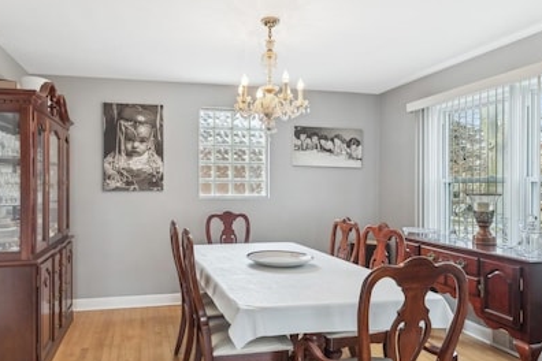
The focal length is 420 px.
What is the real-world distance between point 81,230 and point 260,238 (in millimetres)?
1941

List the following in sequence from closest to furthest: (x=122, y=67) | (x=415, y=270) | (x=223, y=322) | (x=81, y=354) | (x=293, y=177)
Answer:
(x=415, y=270)
(x=223, y=322)
(x=81, y=354)
(x=122, y=67)
(x=293, y=177)

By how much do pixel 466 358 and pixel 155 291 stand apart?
2.95 m

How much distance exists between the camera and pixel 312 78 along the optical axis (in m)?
4.54

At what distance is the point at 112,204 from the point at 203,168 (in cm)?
104

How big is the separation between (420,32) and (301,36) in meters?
0.86

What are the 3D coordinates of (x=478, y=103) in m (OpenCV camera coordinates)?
(1.70, -0.64, 3.69)

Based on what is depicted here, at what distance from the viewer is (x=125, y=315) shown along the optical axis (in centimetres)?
411

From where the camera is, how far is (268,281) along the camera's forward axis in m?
2.38

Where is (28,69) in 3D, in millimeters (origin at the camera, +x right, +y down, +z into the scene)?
(-2358, -1077, 3912)

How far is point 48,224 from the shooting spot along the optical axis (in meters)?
3.09

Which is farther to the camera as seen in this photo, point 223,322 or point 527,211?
point 527,211

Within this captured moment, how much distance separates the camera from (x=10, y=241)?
2595 millimetres

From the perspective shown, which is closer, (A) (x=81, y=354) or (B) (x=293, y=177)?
(A) (x=81, y=354)

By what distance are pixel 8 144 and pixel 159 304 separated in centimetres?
247

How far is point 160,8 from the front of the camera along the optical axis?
267 cm

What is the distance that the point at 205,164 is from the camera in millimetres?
4649

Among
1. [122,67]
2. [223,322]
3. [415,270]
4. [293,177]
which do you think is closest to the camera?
[415,270]

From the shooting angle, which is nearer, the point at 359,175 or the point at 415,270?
the point at 415,270

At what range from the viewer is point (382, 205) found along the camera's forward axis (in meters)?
5.19

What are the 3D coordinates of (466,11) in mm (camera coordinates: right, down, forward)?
(1244, -1088, 2882)

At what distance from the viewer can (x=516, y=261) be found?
8.72 feet

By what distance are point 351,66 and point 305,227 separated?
74.6 inches
